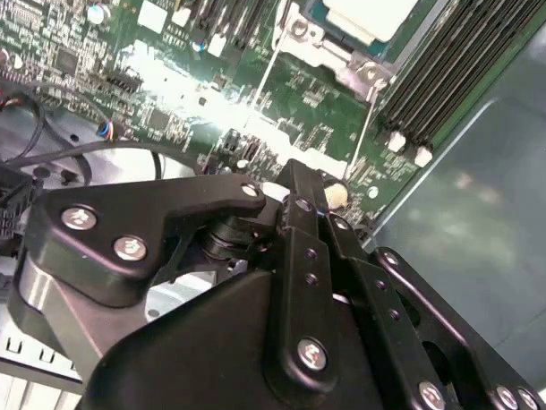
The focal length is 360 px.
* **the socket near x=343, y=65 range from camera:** 20 cm
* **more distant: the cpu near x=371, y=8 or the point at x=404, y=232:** The point at x=404, y=232
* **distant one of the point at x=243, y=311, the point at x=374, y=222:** The point at x=374, y=222
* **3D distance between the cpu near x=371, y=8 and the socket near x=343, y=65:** 3 cm
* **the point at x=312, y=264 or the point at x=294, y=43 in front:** The point at x=312, y=264
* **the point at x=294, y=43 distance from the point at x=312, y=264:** 14 cm
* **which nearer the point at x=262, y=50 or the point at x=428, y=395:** The point at x=428, y=395
